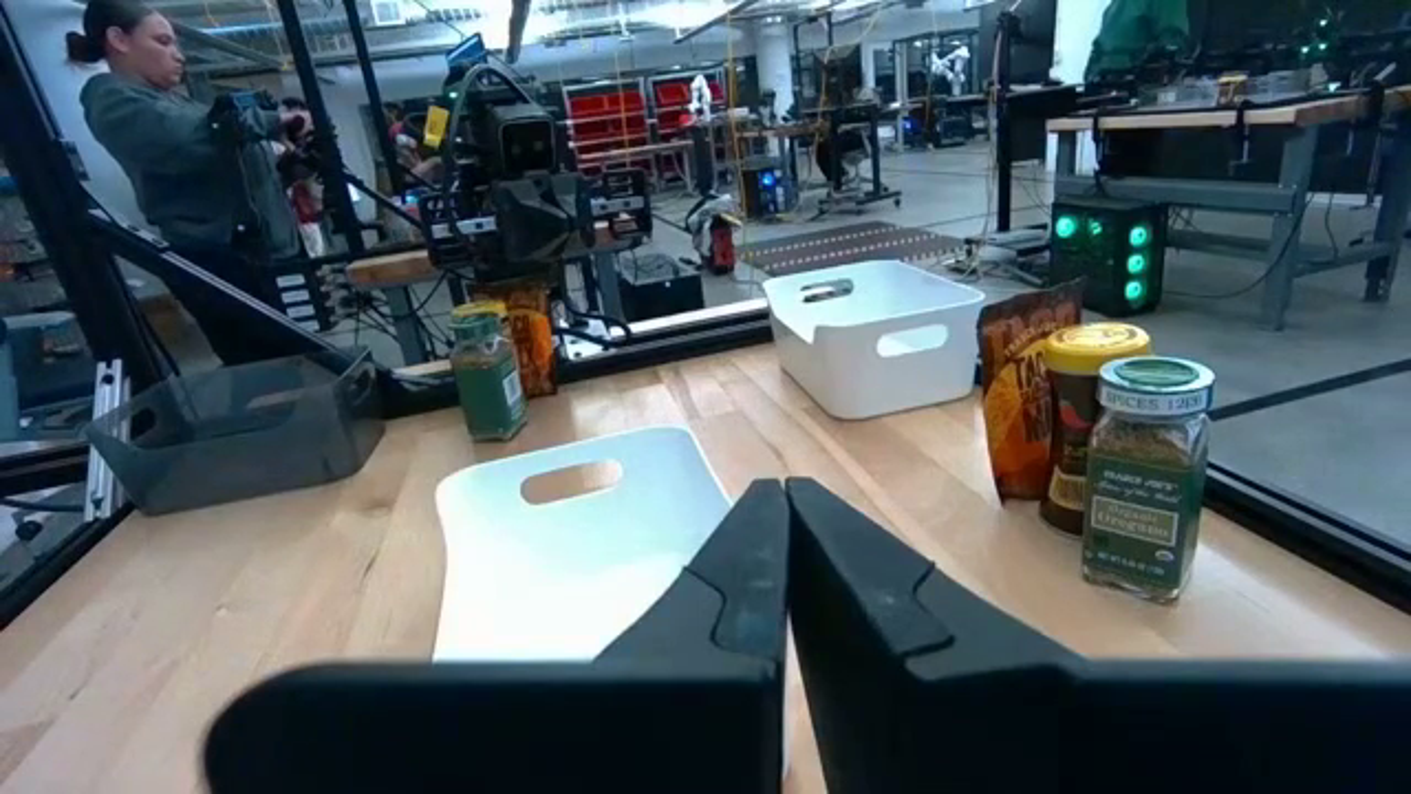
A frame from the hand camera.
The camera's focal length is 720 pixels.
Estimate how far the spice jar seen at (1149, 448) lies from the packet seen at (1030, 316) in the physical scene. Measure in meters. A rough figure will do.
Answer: Roughly 0.11 meters.
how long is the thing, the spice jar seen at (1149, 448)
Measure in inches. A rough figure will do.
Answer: Roughly 4 inches.
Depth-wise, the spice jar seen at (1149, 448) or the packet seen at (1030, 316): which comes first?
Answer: The spice jar.
